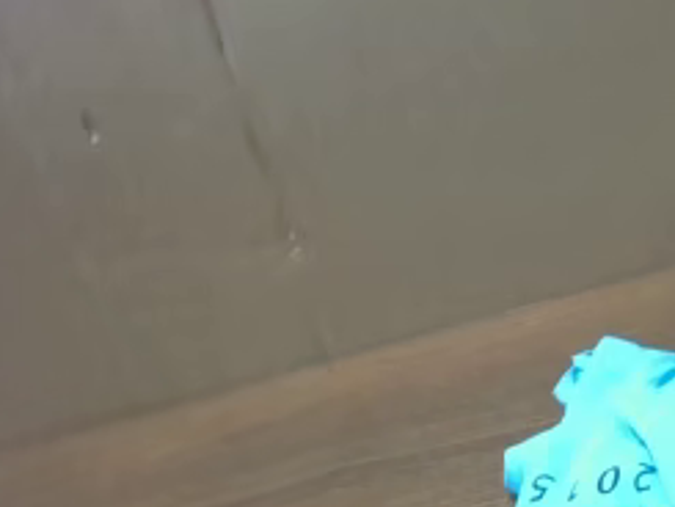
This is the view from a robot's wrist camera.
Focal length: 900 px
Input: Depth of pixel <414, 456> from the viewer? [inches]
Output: 19.4 in
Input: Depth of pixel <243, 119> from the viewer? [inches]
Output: 24.4 in
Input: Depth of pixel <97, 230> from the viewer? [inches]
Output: 25.7 in
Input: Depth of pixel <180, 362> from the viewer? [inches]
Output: 26.6 in
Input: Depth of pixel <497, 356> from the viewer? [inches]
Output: 22.5 in
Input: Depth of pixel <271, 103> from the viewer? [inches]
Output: 24.2 in
